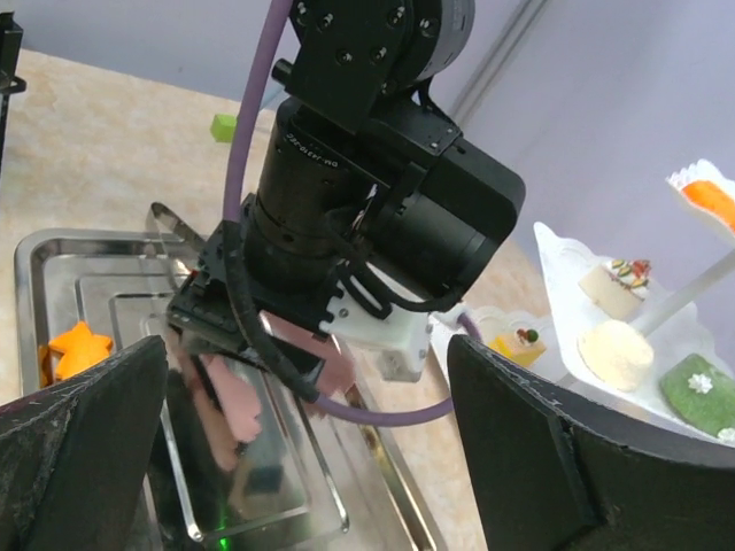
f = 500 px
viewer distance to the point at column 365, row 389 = 44.3 cm.
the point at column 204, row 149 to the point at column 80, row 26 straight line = 25.1 cm.
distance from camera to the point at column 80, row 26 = 61.4 cm.
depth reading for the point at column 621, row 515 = 6.9 cm.
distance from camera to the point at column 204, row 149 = 58.5 cm.
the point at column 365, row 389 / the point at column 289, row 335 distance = 17.1 cm.
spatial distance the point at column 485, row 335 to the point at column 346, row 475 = 26.5 cm.
